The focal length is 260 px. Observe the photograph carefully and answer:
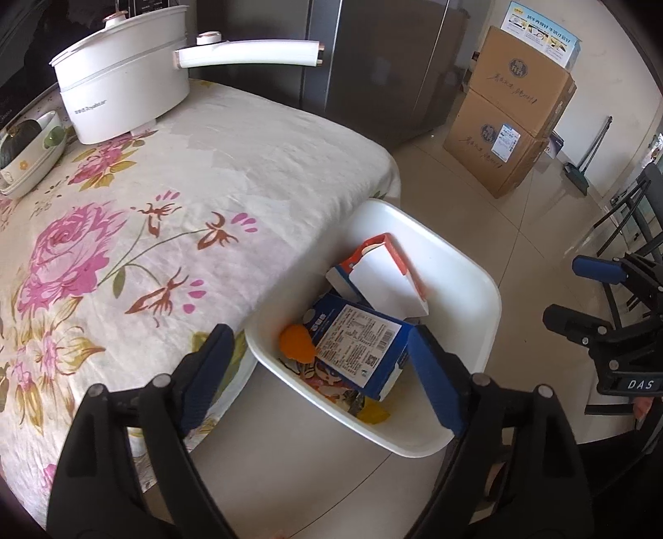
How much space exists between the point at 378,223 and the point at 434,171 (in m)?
0.65

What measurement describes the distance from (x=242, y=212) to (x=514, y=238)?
889mm

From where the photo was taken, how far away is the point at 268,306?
0.660ft

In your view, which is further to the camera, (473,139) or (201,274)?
(473,139)

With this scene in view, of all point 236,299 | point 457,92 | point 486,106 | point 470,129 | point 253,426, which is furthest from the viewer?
point 457,92

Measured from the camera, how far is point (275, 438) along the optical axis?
0.36 m

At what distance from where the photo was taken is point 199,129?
0.27m

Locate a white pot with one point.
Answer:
(124,83)

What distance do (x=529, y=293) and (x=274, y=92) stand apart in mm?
893

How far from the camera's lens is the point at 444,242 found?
0.898 ft

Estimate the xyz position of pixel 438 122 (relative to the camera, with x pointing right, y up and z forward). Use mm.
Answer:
(506, 593, 892)

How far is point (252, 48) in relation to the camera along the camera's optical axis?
235 mm

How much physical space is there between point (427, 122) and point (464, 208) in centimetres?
37.9

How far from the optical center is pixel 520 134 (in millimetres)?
583

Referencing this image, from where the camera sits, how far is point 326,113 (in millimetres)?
428

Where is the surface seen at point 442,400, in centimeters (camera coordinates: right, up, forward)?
(4.3, -4.9, 7.2)

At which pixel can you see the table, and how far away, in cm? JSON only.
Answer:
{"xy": [257, 166], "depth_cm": 23.5}

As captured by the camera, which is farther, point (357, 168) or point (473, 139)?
point (473, 139)

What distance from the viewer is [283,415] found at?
381 mm
